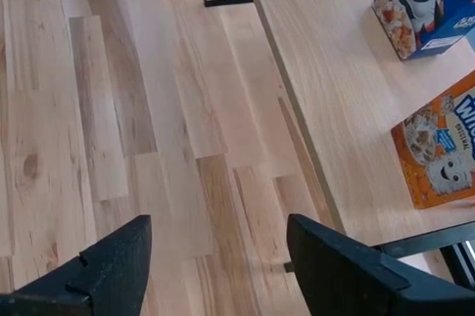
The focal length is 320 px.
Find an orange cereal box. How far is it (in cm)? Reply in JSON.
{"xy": [447, 137], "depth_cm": 21.6}
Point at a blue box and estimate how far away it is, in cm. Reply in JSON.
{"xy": [427, 22], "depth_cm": 26.3}
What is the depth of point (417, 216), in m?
0.247
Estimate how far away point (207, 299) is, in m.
0.352
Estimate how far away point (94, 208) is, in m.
0.374
